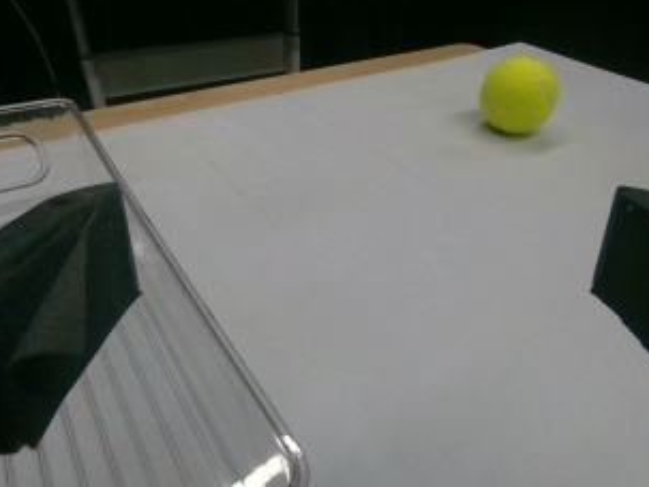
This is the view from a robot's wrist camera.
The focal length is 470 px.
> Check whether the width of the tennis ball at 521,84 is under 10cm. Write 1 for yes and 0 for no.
1
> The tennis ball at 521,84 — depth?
38.1cm
